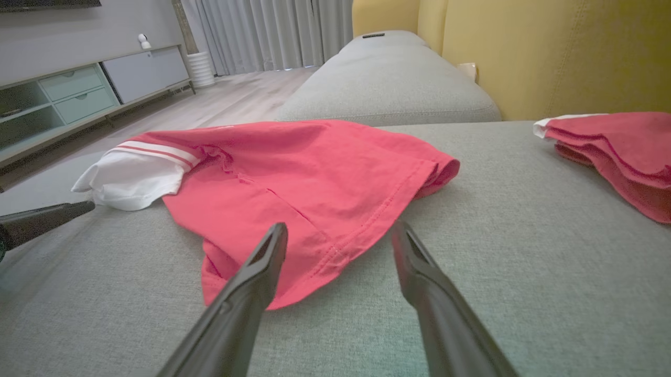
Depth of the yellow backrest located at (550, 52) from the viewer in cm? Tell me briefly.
Its depth is about 44 cm.
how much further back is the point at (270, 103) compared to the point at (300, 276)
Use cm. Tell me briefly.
About 195 cm.
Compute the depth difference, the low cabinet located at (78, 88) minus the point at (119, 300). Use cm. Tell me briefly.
Depth difference is 151 cm.
